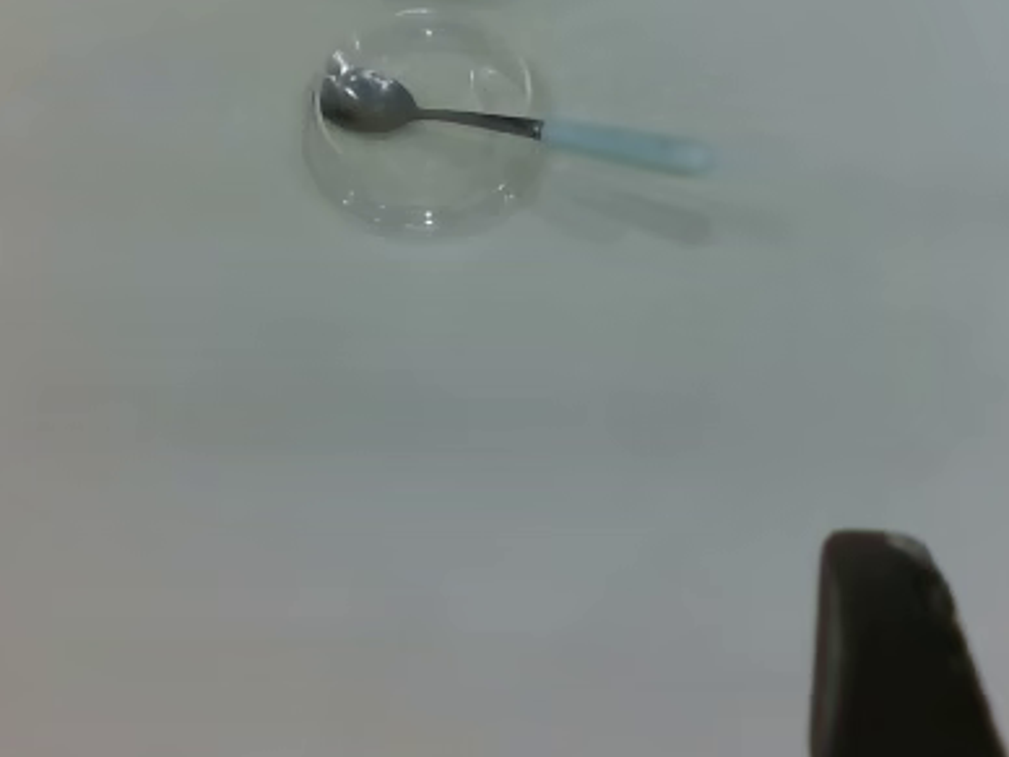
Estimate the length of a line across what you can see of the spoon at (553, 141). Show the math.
True span ~ 13.5 cm
Endpoints: (318, 90), (696, 173)
Apparent span = sqrt((696 - 318)**2 + (173 - 90)**2) = 387 px
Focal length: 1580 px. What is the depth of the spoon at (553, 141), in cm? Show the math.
Distance = focal length * true span / apparent span = 1580 * 13.5 / 387 = 55.1 cm
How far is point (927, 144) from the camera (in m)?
0.545
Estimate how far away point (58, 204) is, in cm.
53.2
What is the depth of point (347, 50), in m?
0.565
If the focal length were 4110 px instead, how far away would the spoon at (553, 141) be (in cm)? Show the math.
Distance = focal length * true span / apparent span = 4110 * 13.5 / 387 = 143.4 cm
